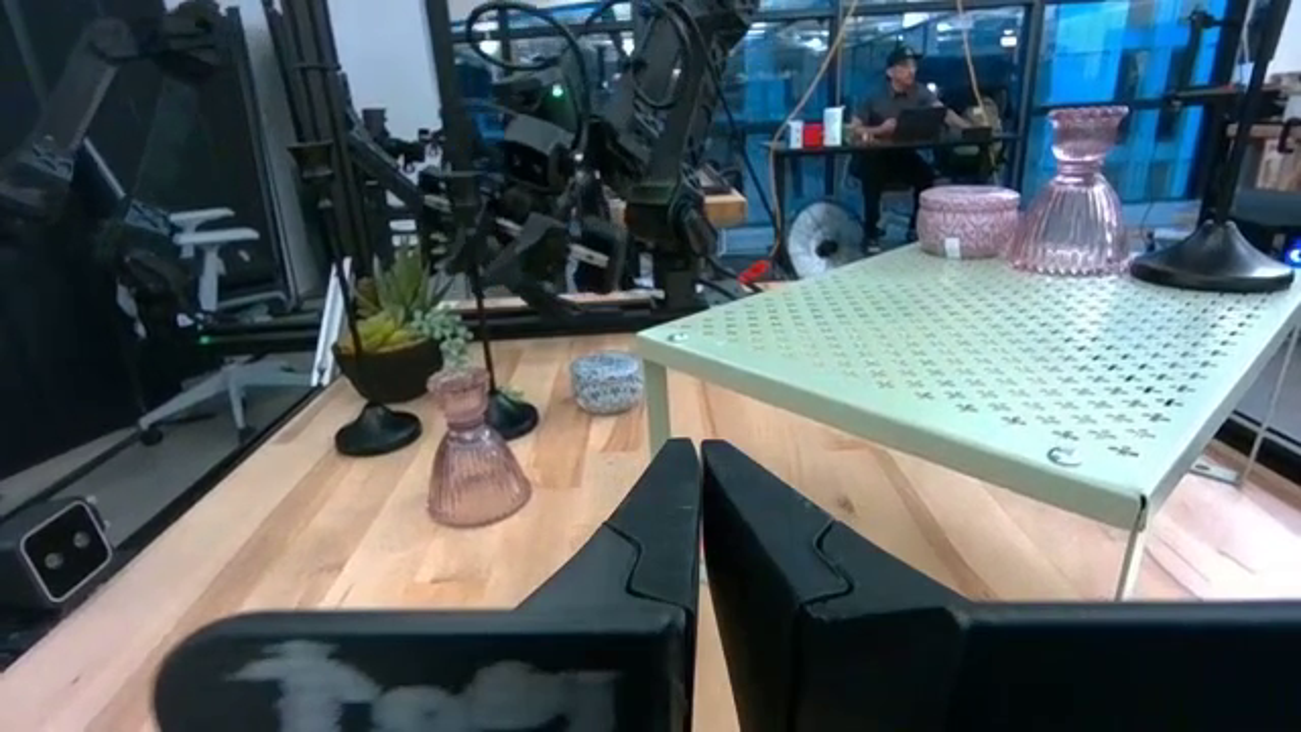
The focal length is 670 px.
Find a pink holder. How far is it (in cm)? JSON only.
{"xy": [968, 214], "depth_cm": 42.1}
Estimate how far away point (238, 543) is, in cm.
42.1
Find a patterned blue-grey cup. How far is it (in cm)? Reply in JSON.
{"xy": [606, 383], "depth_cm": 54.9}
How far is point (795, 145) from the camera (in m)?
3.381
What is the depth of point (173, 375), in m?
3.053
